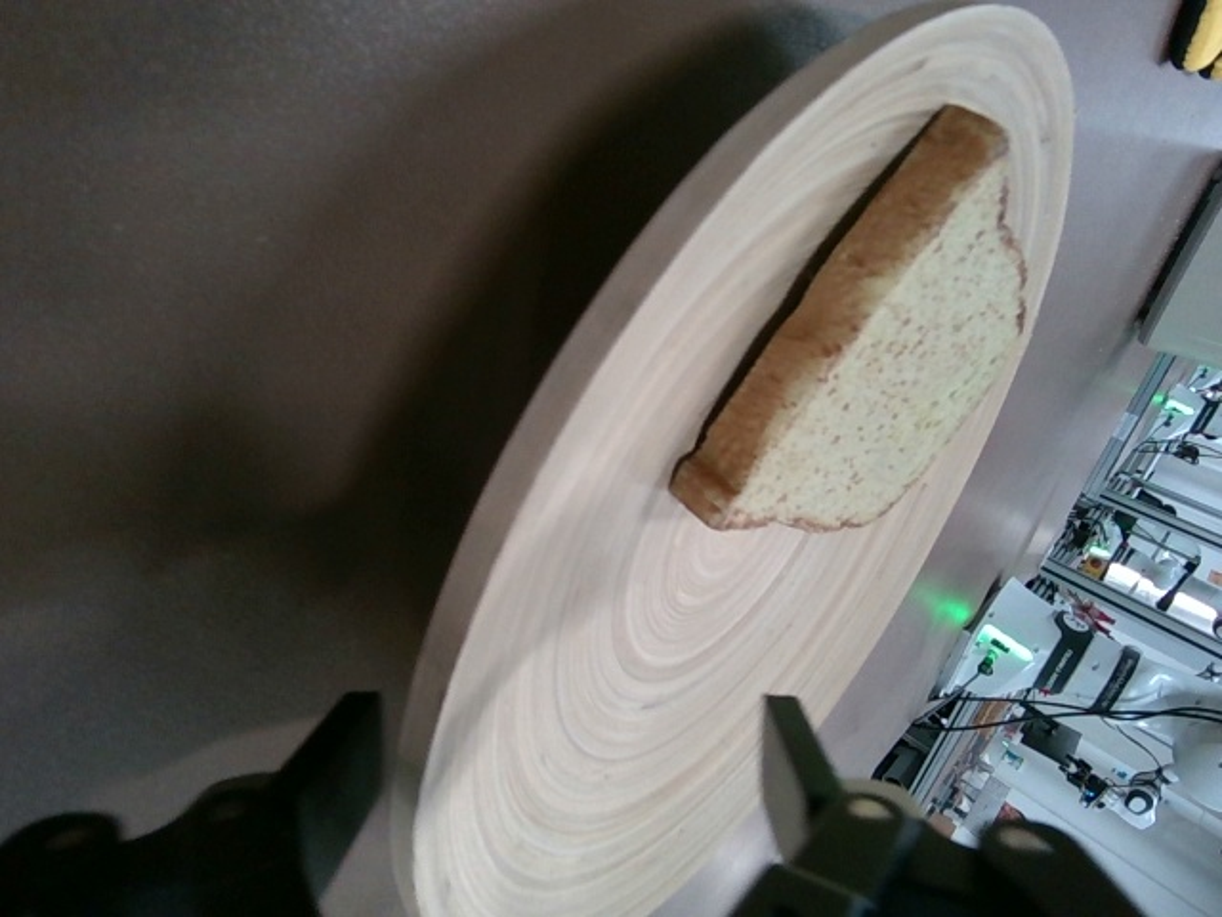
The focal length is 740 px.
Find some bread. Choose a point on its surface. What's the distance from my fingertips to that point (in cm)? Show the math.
Where the fingertips would meet: at (570, 746), depth ≈ 16.4 cm
Bread: at (879, 383), depth ≈ 21.1 cm
Ahead = object depth - fingertip depth = 21.1 - 16.4 = 4.7 cm
Right of the fingertips ≈ 8.5 cm
Down from the fingertips ≈ -8.6 cm
Total distance = √(ahead² + right² + down²) = √(4.7² + 8.5² + (-8.6)²) = 13.0 cm
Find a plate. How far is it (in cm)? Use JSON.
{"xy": [650, 648], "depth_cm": 23.9}
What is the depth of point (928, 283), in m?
0.190
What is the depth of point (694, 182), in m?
0.112
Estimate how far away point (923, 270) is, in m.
0.182
